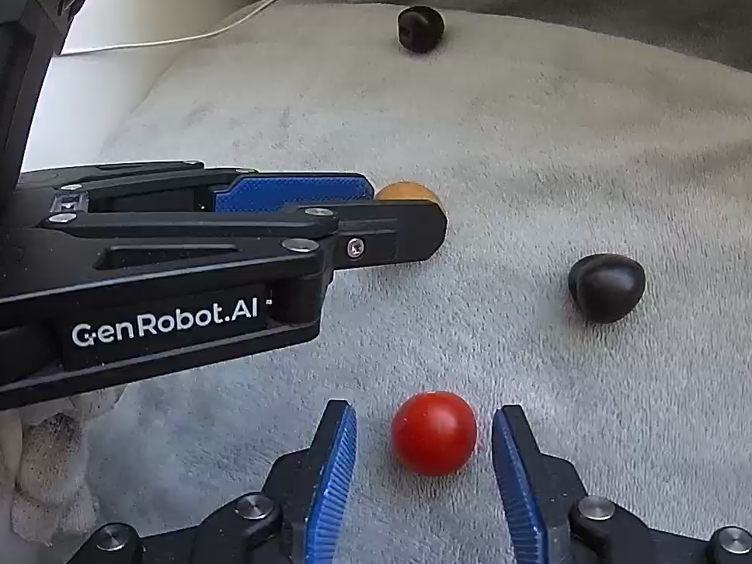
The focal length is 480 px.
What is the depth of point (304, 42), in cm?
26.0
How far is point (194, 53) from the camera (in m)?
0.30
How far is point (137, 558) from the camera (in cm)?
6.1
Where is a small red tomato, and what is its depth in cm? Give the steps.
Position in the image: (435, 423)
Endpoints: (391, 433), (476, 433)
Apparent size = 476 - 391 = 85 px
Real size ≈ 2.4 cm
Distance from the camera = focal length * real size / apparent size = 480 * 2.4 / 85 = 13.6 cm
